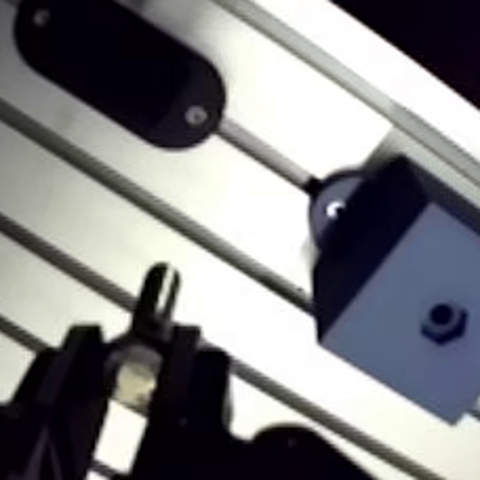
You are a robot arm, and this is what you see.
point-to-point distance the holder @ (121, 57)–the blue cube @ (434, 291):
16.5 cm
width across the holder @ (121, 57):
4.4 cm
